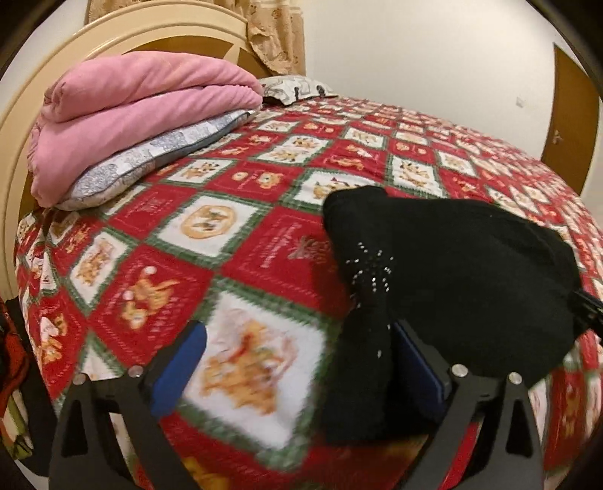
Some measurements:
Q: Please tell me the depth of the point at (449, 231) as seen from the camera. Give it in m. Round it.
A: Looks like 0.13 m.
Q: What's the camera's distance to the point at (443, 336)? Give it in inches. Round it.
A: It's roughly 4 in from the lens.
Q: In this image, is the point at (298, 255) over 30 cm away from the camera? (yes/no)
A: no
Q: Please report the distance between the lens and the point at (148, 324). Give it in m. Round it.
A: 0.13 m from the camera.
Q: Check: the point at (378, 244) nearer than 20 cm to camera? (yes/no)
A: yes
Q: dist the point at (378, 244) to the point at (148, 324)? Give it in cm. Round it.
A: Estimated: 16 cm.
